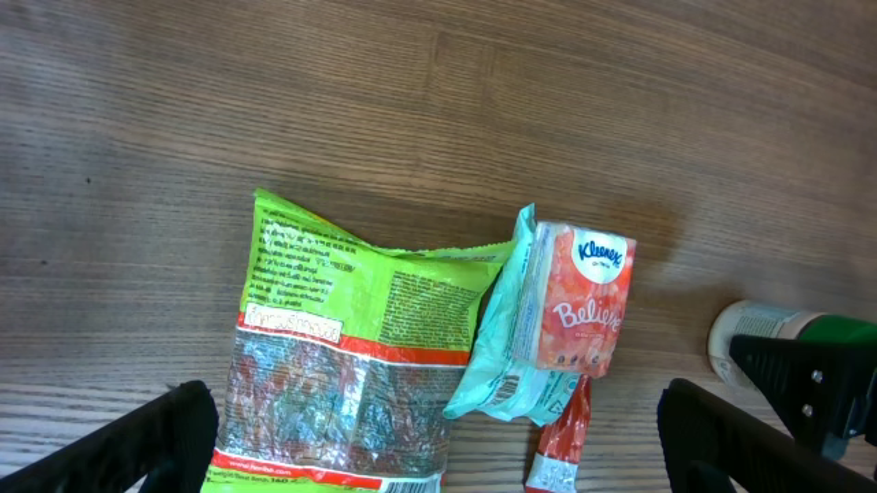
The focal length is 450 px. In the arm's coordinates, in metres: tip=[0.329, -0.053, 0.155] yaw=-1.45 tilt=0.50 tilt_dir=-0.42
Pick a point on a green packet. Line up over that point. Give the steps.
Green packet: at (358, 314)
Where the gripper would land: (365, 303)
Gap right in the image ≈ -0.004 m
Gap up in the image ≈ -0.006 m
Image right, in the arm's axes = (cos(yaw), sin(yaw)) = (cos(-1.45), sin(-1.45)) = (0.121, -0.993)
Image up, in the arm's axes = (-sin(yaw), cos(yaw)) = (0.993, 0.121)
Move = gap right × image right + gap up × image up = -0.004 × (0.121, -0.993) + (-0.006) × (0.993, 0.121) = (-0.006, 0.003) m
New position = tip + move = (0.329, -0.053) + (-0.006, 0.003) = (0.323, -0.050) m
Distance to move = √((-0.006)² + 0.003²) = 0.007 m
Lined up before moving (within 0.02 m)? 0.007 < 0.02, so yes
